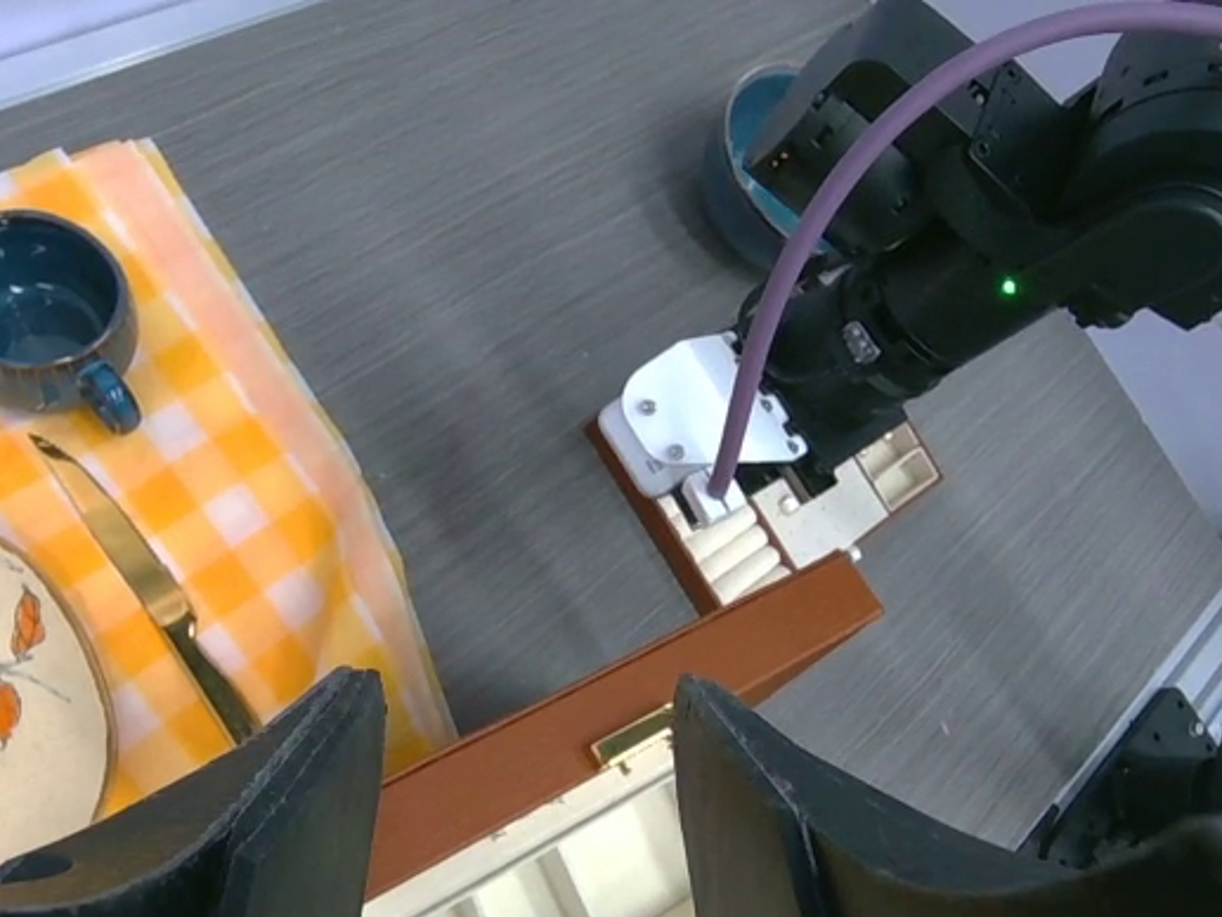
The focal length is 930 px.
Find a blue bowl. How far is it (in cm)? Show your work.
Location: (750, 218)
Opposite edges: (749, 74), (752, 263)
Size in the image = √((752 − 749)² + (263 − 74)²) = 189 px
True size ≈ 11.7 cm
Distance from the camera = focal length × true size ÷ size in the image = 930 × 11.7 ÷ 189 = 57.6 cm
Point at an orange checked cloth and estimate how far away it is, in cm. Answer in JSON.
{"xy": [237, 473], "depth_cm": 47.7}
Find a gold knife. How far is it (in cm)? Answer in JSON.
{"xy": [109, 525], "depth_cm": 45.0}
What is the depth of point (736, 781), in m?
0.102
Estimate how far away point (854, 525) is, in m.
0.598
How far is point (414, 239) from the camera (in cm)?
54.9
